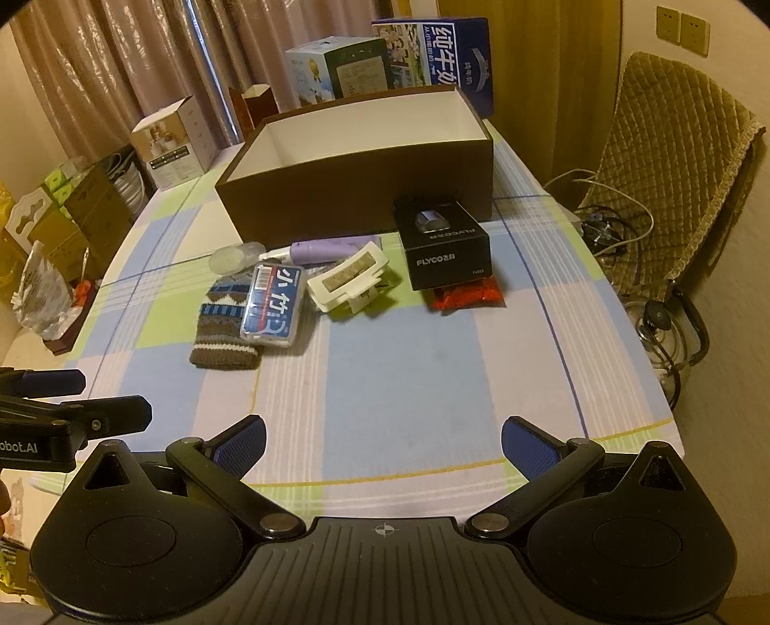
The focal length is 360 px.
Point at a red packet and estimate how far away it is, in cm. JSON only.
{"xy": [467, 296], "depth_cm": 34.8}
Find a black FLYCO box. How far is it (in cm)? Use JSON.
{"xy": [444, 245], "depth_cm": 31.5}
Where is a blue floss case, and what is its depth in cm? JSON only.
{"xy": [271, 305], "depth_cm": 34.9}
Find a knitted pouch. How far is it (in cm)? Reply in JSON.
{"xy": [222, 327], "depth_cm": 36.5}
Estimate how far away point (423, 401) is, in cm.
30.7
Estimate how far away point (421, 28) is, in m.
0.52
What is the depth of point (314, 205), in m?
0.42
